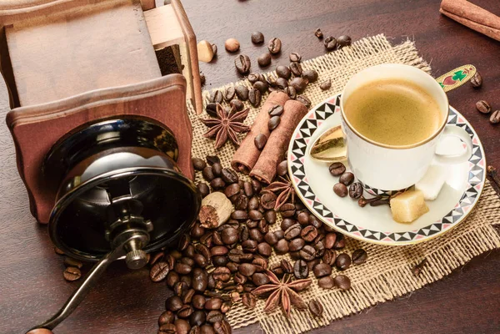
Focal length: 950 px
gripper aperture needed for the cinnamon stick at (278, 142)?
Approx. 0.014 m
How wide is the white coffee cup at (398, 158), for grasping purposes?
Approx. 0.075 m
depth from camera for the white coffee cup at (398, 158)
Approx. 0.542 m
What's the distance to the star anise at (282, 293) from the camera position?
Approx. 0.576 m
